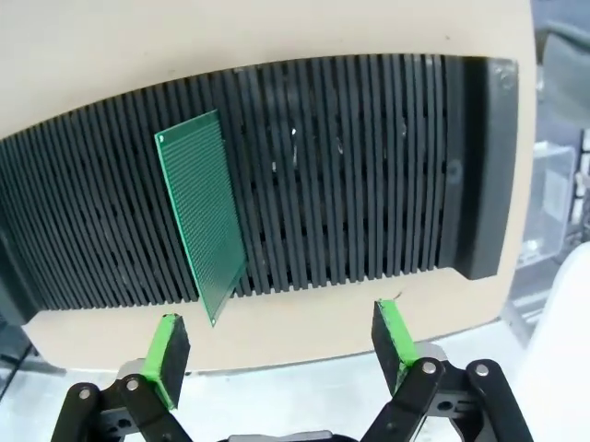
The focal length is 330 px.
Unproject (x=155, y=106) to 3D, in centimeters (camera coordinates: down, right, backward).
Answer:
(-8.2, -9.5, -20.1)

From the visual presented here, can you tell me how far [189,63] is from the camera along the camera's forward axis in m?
0.209

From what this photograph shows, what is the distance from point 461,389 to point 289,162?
0.586ft

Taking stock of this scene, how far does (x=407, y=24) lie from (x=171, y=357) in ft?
0.826

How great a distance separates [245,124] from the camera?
0.213 meters

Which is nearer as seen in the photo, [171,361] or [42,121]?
[171,361]

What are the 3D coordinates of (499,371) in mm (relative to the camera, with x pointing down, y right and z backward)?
(45, 64, -85)

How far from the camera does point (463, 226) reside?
0.248 meters

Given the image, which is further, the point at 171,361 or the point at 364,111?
the point at 364,111

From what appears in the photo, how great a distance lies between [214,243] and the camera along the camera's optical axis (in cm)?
20.3

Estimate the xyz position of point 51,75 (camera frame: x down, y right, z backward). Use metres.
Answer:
(-0.123, -0.199, -0.198)

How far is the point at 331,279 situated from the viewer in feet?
0.900

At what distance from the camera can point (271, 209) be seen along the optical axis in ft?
0.796

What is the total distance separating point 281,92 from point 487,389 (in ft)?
0.643

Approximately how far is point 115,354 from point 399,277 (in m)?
0.325

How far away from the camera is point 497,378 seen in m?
0.083

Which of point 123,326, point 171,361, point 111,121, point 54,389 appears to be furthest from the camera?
point 54,389

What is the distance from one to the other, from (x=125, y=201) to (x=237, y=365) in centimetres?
21.7

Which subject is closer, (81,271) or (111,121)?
(111,121)

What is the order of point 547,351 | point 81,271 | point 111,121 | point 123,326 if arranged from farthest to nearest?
1. point 547,351
2. point 123,326
3. point 81,271
4. point 111,121

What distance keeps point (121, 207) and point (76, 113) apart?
81mm

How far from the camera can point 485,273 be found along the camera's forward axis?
0.823 feet

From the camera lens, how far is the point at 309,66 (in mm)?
200
